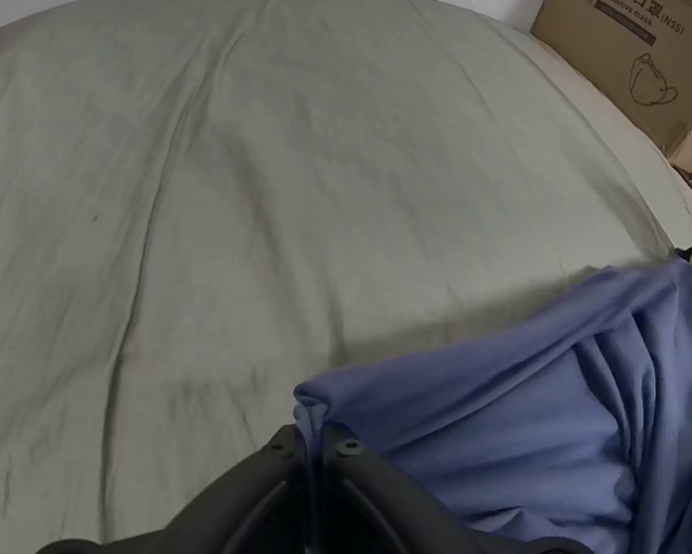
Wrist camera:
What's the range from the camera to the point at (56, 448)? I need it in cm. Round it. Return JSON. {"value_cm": 9}
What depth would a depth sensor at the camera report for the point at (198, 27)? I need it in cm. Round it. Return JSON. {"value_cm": 32}
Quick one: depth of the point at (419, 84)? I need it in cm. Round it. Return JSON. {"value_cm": 31}
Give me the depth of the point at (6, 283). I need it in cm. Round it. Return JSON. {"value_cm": 12}
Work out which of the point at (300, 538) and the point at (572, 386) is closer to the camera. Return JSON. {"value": "point at (300, 538)"}
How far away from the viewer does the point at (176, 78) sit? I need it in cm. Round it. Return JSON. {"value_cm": 24}
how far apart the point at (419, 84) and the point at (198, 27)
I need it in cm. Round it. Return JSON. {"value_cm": 27}
